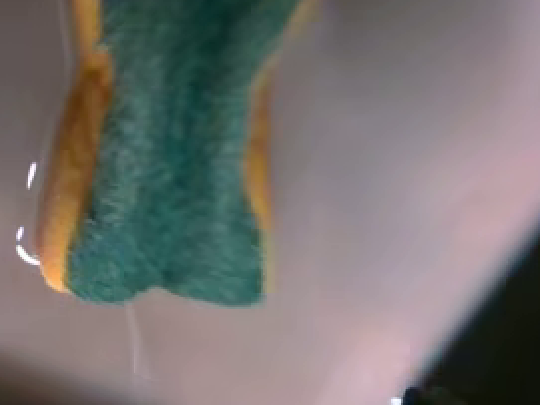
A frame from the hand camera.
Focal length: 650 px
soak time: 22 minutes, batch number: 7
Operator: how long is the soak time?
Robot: the soak time is 22 minutes.
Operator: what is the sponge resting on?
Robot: a pale, shiny surface
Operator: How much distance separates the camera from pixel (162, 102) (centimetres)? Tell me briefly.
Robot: 13.0 centimeters, roughly.
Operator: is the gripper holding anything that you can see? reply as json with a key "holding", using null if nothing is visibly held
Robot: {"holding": null}
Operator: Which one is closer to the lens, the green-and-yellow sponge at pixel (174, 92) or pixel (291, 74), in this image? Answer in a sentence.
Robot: That would be the green-and-yellow sponge at pixel (174, 92).
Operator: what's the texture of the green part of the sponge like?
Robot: rough and fibrous
